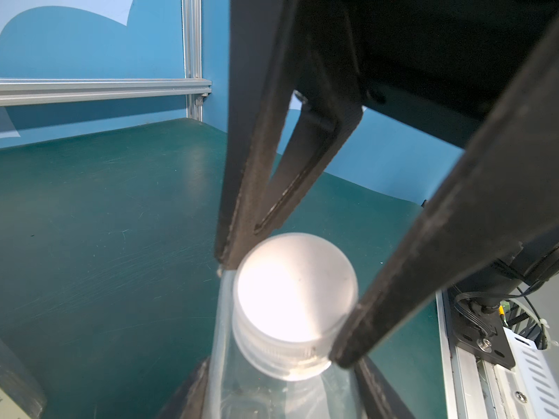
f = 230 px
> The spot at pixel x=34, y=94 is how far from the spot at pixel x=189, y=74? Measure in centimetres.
About 34 cm, straight-line.
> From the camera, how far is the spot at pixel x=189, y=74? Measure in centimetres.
67 cm from the camera.
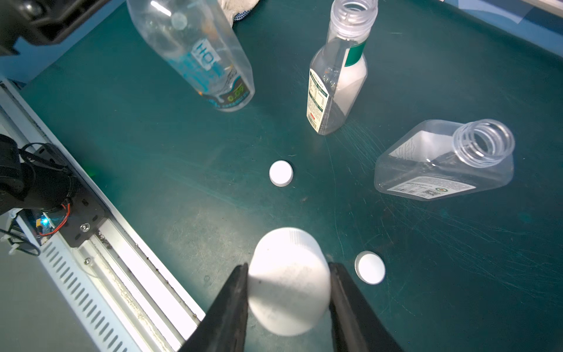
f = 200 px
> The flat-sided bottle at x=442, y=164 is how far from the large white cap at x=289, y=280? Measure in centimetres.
About 20 cm, straight-line.
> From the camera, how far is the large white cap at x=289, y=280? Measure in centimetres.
8 cm from the camera.
